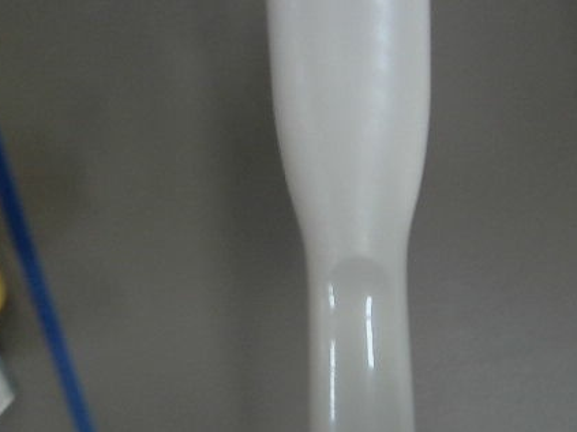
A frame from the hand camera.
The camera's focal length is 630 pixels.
Operator: Ranking the spot at pixel 420,290 and the spot at pixel 313,323 by distance from the camera, which comes out farther?
Robot: the spot at pixel 420,290
Operator: which is nearer, the spot at pixel 469,150 or the spot at pixel 291,41
Robot: the spot at pixel 291,41
Operator: Camera distance of the spot at pixel 107,330? Round it.
Robot: about 0.36 m
